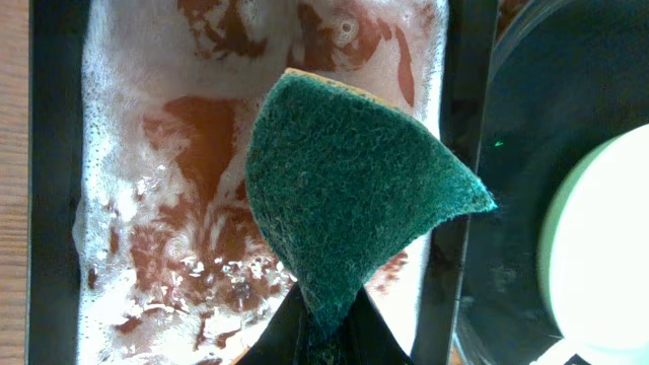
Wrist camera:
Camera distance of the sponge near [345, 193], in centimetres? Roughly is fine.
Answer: 8 cm
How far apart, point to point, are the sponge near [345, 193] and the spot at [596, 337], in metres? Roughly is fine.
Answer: 0.29 m
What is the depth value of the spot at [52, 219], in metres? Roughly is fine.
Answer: 0.13 m
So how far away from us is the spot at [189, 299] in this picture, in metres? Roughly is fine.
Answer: 0.16 m
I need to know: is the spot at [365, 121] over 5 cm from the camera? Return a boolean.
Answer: true
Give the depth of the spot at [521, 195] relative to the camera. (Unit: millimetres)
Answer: 220 mm
